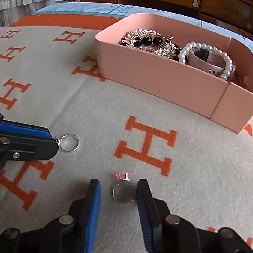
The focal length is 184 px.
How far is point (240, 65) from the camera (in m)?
0.191
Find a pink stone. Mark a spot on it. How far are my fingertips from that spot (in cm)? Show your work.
Where the fingertips would meet: at (119, 187), depth ≈ 12.9 cm
Pink stone: at (124, 191), depth ≈ 12.8 cm
Ahead = object depth − fingertip depth = 12.8 − 12.9 = -0.1 cm
Right of the fingertips ≈ 0.3 cm
Down from the fingertips ≈ 0.2 cm
Total distance = √(ahead² + right² + down²) = √((-0.1)² + 0.3² + 0.2²) = 0.4 cm
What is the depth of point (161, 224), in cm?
7.5
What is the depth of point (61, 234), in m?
0.069
